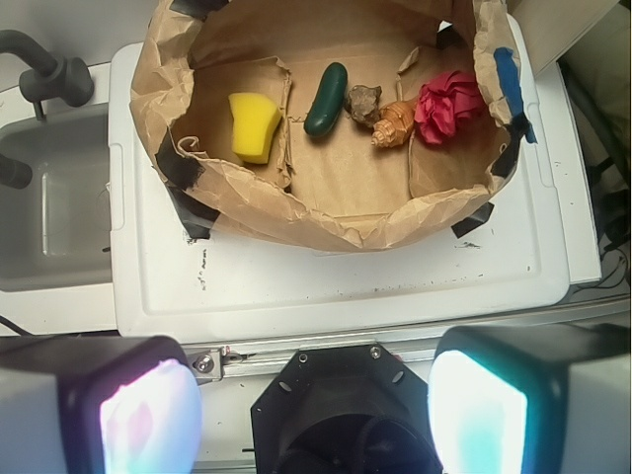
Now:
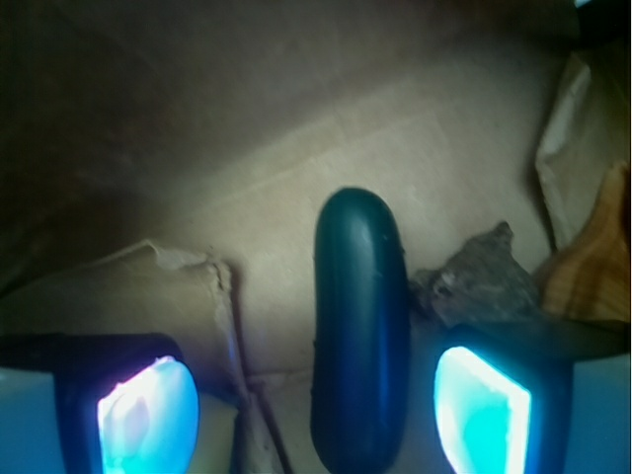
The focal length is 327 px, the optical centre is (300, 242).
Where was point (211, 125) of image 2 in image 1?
[301, 35]
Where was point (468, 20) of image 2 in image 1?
[394, 29]
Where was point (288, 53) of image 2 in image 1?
[333, 21]
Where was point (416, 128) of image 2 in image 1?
[366, 59]
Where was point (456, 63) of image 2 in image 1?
[387, 43]
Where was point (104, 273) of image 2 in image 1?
[248, 70]
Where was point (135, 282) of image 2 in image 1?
[259, 75]
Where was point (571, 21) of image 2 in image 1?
[432, 38]
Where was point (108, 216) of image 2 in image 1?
[255, 53]
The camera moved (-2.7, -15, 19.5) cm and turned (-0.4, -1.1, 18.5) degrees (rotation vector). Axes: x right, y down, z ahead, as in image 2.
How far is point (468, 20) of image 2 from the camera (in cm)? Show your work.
Same point in image 1: (394, 29)
Lens distortion: too large to triangulate
Depth by eye ≈ 9.6 cm
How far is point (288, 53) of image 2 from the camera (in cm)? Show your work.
Same point in image 1: (333, 21)
Lens distortion: too large to triangulate
Depth by eye ≈ 9.4 cm
